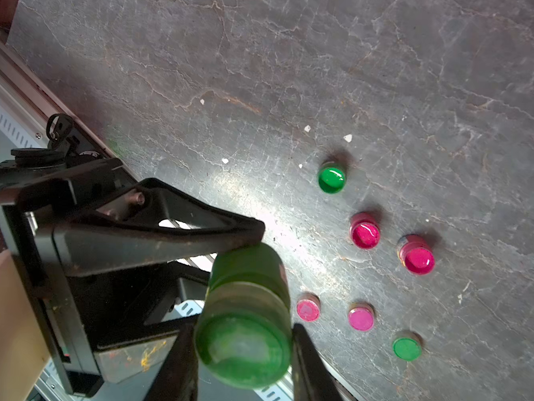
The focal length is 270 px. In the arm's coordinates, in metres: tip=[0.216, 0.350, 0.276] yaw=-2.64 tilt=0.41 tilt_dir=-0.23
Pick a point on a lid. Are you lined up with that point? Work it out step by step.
Lid: pixel (308, 309)
Spot straight below the gripper: (246, 342)
Offset right in the image ≈ 0.003 m
Offset up in the image ≈ -0.152 m (measured parallel to the ground, though from here the point appears above the landing spot)
Image right, in the arm's axes = (cos(yaw), sin(yaw)) = (cos(-2.64), sin(-2.64)) = (-0.877, -0.481)
Image up, in the arm's axes = (-sin(yaw), cos(yaw)) = (0.481, -0.877)
Move = offset right · image right + offset up · image up = 0.003 · (-0.877, -0.481) + (-0.152) · (0.481, -0.877) = (-0.076, 0.132) m
Goal = tip + move = (0.216, 0.350) + (-0.076, 0.132) = (0.140, 0.482) m
Distance to move = √((-0.076)² + 0.132²) = 0.152 m
Lined up (within 0.02 m)? 0.152 ≥ 0.02, so no
